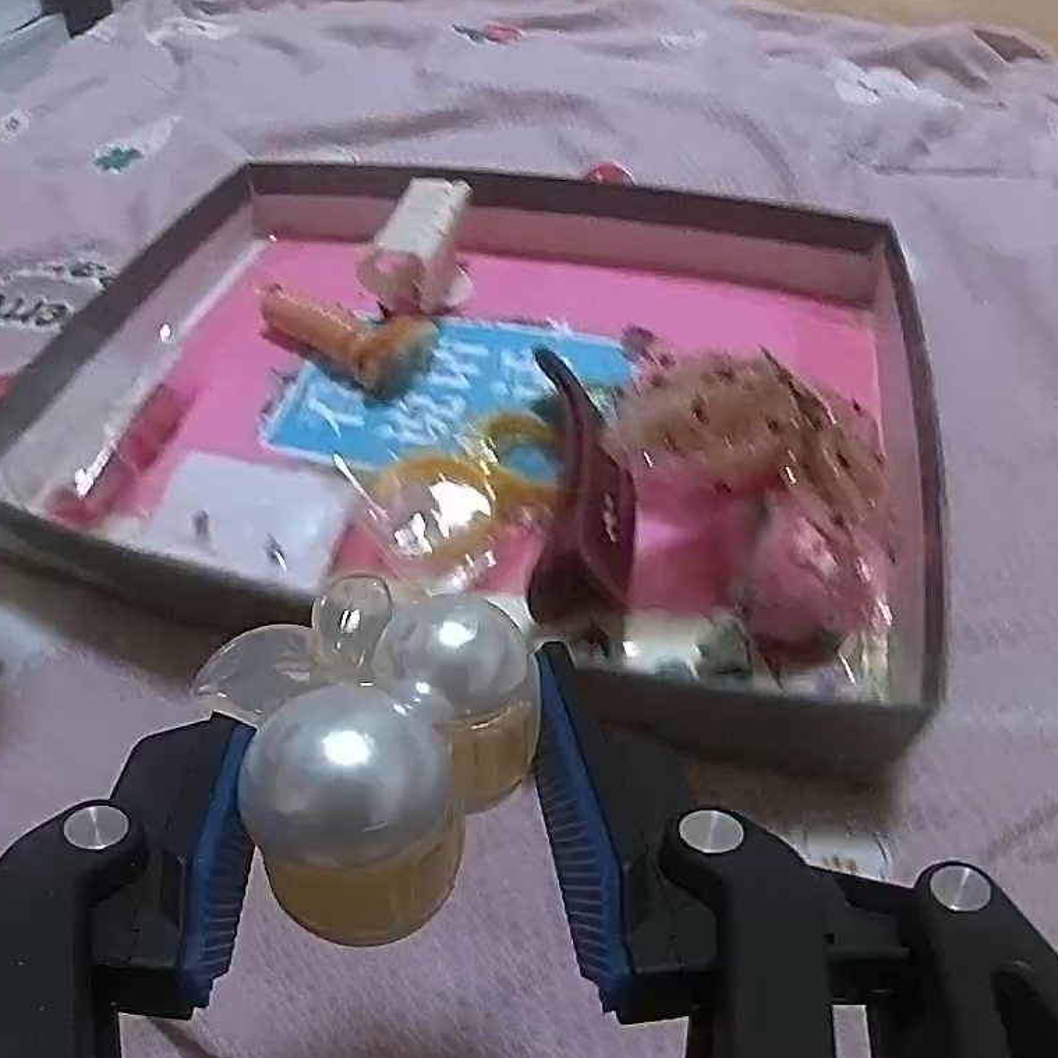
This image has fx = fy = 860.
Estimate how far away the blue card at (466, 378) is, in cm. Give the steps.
Actual span ≈ 13.0 cm
Endpoints: (265, 444), (595, 337)
Span in pixels = sqrt((595 - 265)^2 + (444 - 337)^2) = 347 px
Depth = focal length * actual span / span in pixels = 860 * 13.0 / 347 = 32.2 cm
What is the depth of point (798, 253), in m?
0.324
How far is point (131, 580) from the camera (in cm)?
24.1
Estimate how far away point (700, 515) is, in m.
0.254
